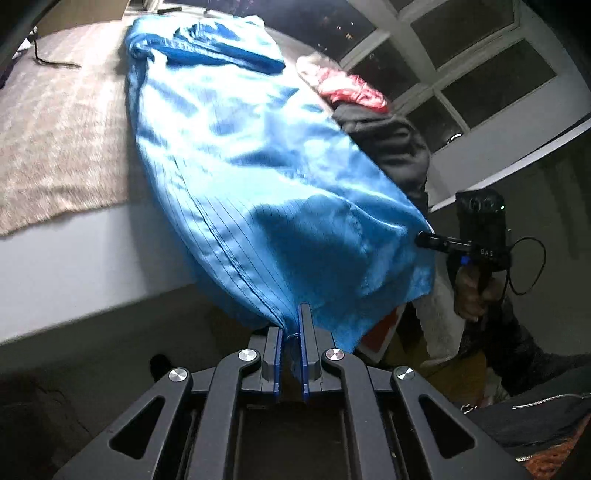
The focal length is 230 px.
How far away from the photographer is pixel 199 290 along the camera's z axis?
146 millimetres

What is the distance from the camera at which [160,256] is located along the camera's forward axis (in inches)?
5.32

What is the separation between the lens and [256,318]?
0.112m

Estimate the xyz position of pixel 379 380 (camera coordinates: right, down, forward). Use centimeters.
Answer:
(2.9, 4.5, 6.5)

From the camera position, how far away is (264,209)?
4.97 inches

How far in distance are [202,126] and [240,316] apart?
0.153 m

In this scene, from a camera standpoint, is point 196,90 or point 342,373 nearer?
point 342,373

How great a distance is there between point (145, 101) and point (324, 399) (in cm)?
23.5

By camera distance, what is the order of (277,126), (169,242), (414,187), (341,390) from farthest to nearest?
(414,187), (277,126), (169,242), (341,390)

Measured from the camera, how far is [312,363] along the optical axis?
7.1 centimetres

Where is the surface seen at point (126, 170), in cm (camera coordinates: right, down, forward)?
(-13.0, -6.3, 13.2)

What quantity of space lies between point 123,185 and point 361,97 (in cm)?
48.0

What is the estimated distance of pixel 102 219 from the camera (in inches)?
4.45

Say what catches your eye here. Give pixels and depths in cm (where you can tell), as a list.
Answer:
- dark cable (51, 62)
- beige blanket (55, 148)
- shiny blue jacket (244, 155): 16.2 cm
- window (480, 67)
- bed (74, 266)
- black garment (392, 148): 38.5 cm

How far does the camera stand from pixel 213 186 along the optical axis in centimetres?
12.7

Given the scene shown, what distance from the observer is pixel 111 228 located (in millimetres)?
116

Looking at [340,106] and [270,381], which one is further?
[340,106]

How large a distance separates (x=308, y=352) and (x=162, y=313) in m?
0.105
